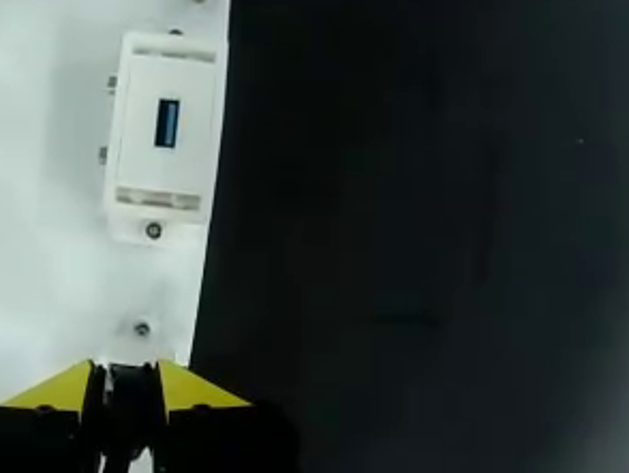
### Depth comparison between the spot at pixel (93, 180) and the small thin plug @ (123, 452): which is farther? Tell me briefly.
The spot at pixel (93, 180), I'd say.

### Compute the depth of the blue port @ (170, 131) in camera coordinates. A rough figure will do. Tell me briefly.
110 mm, roughly.

### Tell me the distance from the viewpoint to the spot at pixel (86, 67). A rough figure will do. Tell me briefly.
I'd estimate 118 mm.

### How far does the spot at pixel (90, 86) lie from the point of view of this shot? A rough figure will do. Tell me briefly.
Estimated at 120 mm.

### In this picture, how far from the camera is the spot at pixel (448, 71)? A rough figure will do. Tell me briefly.
Depth: 168 mm.

### Please compare the spot at pixel (232, 230) and the spot at pixel (93, 172) and say which is nearer to the camera. Tell me briefly.
The spot at pixel (93, 172) is nearer.

